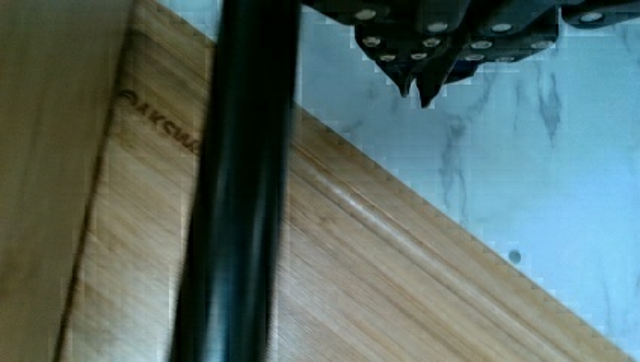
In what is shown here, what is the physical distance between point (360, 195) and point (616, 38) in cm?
17.3

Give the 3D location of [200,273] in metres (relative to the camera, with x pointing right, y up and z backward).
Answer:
(-0.028, -0.021, -0.101)

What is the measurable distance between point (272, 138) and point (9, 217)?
0.210 feet

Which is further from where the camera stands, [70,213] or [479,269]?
[479,269]

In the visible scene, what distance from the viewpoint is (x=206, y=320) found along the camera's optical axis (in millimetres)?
98

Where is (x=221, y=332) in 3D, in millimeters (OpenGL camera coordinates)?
(-22, -33, -98)

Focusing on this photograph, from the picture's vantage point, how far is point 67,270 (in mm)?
148

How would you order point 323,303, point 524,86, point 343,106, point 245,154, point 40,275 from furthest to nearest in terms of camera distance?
point 524,86
point 343,106
point 323,303
point 40,275
point 245,154

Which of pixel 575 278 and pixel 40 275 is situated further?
pixel 575 278

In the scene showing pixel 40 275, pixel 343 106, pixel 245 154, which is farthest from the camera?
pixel 343 106

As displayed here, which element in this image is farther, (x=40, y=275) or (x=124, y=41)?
(x=124, y=41)

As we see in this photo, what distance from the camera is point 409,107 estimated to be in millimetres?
214

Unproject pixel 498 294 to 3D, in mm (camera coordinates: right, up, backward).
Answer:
(69, -48, -189)

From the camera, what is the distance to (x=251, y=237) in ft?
0.341

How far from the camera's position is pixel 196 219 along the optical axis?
106 millimetres

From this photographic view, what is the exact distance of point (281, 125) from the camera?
114mm

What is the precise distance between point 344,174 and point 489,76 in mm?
95

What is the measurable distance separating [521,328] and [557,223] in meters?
0.057

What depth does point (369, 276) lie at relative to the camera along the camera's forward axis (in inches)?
7.09

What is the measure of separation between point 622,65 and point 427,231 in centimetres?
15.0

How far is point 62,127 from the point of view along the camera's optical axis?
133 millimetres

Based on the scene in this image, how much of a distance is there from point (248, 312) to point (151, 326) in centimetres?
7.7

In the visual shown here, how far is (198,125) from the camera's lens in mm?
179
